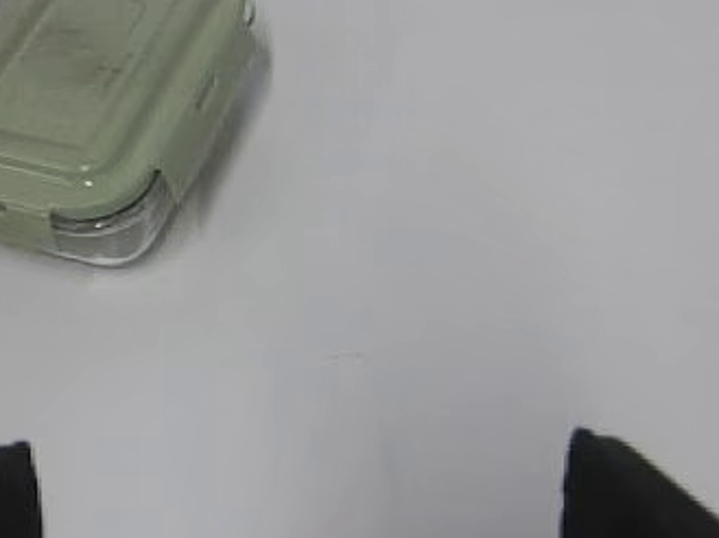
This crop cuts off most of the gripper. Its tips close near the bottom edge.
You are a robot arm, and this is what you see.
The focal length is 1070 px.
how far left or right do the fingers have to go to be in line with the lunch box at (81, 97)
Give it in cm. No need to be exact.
Roughly 7 cm left for the lunch box at (81, 97).

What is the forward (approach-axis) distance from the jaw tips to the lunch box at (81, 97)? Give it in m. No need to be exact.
0.29 m.

